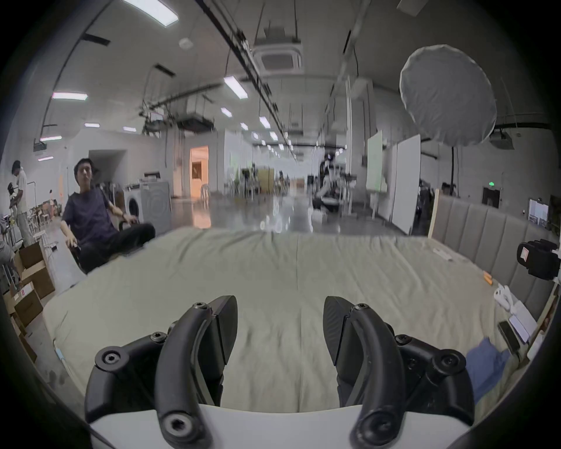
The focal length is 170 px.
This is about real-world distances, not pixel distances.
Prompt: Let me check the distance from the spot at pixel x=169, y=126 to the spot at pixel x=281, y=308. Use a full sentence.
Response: The real-world distance between the spot at pixel x=169, y=126 and the spot at pixel x=281, y=308 is approximately 844 cm.

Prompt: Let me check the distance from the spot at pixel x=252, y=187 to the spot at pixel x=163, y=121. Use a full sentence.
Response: The real-world distance between the spot at pixel x=252, y=187 and the spot at pixel x=163, y=121 is approximately 502 cm.

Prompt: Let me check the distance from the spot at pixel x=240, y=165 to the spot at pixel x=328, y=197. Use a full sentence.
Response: The real-world distance between the spot at pixel x=240, y=165 and the spot at pixel x=328, y=197 is approximately 511 cm.

